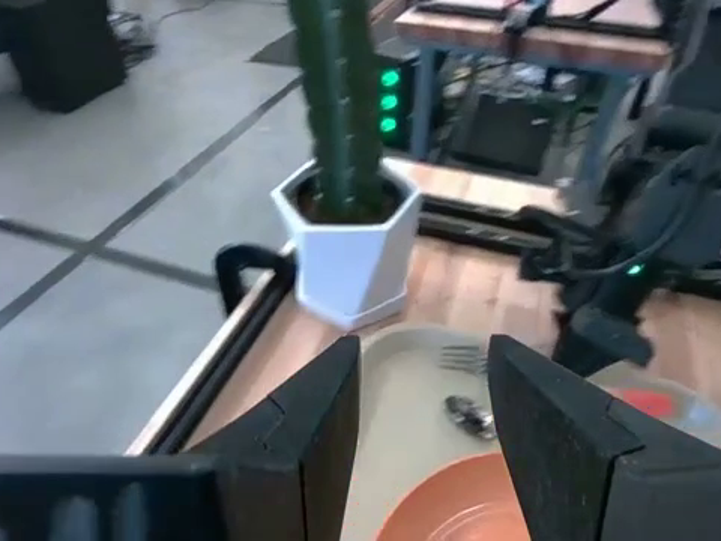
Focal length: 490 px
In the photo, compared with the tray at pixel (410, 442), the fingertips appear higher.
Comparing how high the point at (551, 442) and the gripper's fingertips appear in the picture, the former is lower.
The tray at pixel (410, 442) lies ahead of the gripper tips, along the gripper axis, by 26 centimetres.
